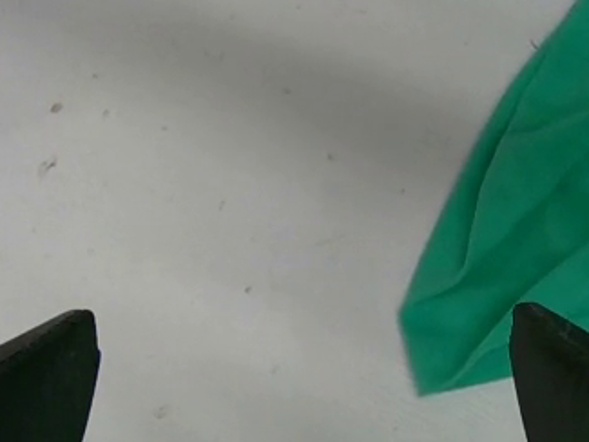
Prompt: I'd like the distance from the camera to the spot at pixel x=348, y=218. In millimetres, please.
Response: Approx. 289 millimetres.

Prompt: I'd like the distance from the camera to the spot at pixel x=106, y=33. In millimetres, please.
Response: Approx. 332 millimetres.

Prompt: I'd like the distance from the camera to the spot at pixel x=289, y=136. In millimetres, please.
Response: Approx. 302 millimetres.

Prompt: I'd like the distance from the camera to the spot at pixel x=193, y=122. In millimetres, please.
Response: Approx. 313 millimetres.

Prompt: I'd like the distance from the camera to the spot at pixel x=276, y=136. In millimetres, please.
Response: Approx. 303 millimetres.

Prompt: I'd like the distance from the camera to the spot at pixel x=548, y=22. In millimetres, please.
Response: Approx. 285 millimetres.

